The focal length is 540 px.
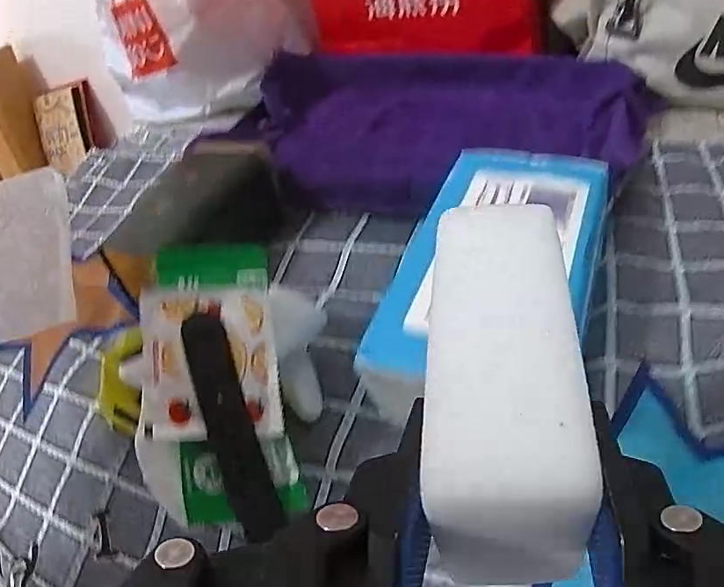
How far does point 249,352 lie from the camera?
0.732 feet

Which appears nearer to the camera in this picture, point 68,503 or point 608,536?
point 608,536

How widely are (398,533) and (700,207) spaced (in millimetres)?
335

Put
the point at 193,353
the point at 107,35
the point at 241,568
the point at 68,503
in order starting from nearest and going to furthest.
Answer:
1. the point at 241,568
2. the point at 193,353
3. the point at 68,503
4. the point at 107,35

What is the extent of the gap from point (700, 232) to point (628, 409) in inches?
5.69

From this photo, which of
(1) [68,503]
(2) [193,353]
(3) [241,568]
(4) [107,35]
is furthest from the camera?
(4) [107,35]

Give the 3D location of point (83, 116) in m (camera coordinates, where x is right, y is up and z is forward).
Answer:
(-0.530, 0.306, 0.864)

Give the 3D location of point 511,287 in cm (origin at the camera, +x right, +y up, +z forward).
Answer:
(3.1, 0.1, 10.9)

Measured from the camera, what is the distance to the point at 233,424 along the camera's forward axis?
21.3cm

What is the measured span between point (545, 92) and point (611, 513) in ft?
1.444

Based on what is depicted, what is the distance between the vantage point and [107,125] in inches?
35.64

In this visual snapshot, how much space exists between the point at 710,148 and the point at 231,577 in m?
0.434

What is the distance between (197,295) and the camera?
0.235m

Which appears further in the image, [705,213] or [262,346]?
[705,213]

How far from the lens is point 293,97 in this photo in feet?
1.696

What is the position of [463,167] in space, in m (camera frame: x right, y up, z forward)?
(0.057, 0.073, 0.301)

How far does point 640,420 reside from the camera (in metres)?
0.225

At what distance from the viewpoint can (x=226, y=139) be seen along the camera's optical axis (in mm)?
451

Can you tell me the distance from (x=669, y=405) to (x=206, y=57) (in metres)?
0.516

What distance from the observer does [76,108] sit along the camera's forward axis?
84.6 cm

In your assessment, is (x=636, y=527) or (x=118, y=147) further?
(x=118, y=147)

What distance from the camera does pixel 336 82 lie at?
53.8 cm

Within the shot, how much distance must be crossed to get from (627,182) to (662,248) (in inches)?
2.87
